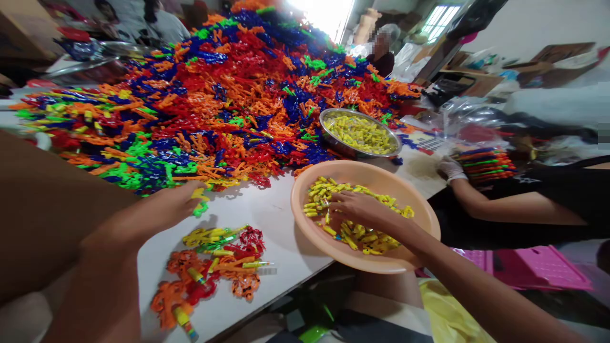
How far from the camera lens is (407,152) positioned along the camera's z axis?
79.3cm

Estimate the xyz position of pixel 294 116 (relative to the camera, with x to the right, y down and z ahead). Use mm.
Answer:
(-27, -326, 665)

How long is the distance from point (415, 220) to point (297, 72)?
909 millimetres

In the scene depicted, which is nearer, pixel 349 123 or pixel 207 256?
pixel 207 256

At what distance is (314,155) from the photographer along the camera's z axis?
550 millimetres

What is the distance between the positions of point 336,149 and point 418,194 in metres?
0.338

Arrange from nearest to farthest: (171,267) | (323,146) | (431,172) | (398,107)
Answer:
1. (171,267)
2. (323,146)
3. (431,172)
4. (398,107)

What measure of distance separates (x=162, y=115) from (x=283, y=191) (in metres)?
0.534

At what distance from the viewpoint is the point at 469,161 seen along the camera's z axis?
596mm

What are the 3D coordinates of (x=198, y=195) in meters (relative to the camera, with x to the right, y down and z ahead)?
(-0.222, 0.066, 0.326)

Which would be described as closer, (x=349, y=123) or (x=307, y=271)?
(x=307, y=271)

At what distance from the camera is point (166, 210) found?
228 millimetres

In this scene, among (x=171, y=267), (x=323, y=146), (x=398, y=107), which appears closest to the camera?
(x=171, y=267)

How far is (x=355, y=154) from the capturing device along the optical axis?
2.007 ft

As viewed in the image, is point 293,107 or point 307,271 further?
point 293,107

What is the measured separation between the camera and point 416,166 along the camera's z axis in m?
0.712

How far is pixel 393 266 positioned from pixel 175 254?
43.8 cm

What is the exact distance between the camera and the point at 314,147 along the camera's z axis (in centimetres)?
59.2

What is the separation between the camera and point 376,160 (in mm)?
674

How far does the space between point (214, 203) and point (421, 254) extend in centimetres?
48.9

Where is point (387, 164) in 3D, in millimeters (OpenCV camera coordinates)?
(392, -47, 674)

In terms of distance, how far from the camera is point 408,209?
0.404m

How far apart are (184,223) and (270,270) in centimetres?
25.6
